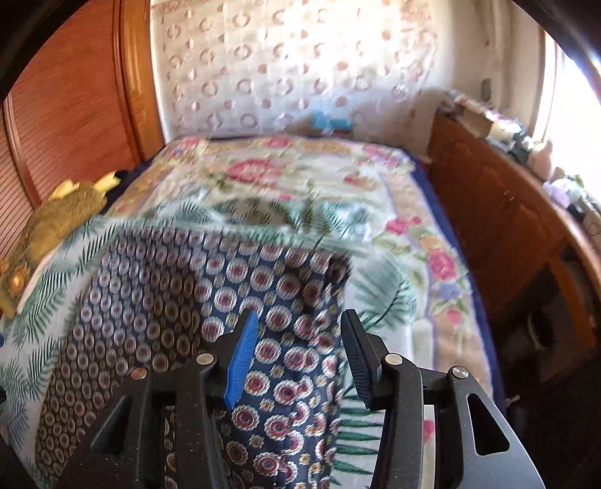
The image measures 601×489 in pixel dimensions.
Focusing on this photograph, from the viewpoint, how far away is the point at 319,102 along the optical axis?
1551 mm

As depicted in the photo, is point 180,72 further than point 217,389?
Yes

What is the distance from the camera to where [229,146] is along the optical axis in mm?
1215

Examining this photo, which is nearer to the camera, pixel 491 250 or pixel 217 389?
pixel 217 389

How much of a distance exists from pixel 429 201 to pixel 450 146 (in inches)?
34.95

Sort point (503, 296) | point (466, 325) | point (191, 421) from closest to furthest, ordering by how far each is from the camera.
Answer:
point (191, 421) → point (466, 325) → point (503, 296)

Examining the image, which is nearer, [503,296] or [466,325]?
[466,325]

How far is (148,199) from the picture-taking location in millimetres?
794

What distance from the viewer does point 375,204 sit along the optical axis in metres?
0.84

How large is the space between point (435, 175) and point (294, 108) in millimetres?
1217

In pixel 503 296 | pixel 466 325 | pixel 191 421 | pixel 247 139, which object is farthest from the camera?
pixel 247 139

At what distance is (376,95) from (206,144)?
50.15 inches

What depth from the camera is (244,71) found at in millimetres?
1360

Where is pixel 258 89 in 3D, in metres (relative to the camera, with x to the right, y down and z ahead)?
(-0.350, -1.301, 1.481)

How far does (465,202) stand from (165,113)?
8.247ft

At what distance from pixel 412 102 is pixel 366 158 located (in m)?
0.92

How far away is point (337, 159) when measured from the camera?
1.10 meters

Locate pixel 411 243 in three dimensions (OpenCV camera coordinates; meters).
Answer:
(0.340, -0.045, 0.697)

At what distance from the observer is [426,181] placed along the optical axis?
40.26 inches

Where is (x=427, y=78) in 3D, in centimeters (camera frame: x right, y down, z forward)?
(94.0, -135.4, 122.9)

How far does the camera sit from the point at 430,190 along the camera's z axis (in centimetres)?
96.5

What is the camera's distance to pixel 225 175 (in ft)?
3.19

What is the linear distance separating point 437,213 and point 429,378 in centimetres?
93.5
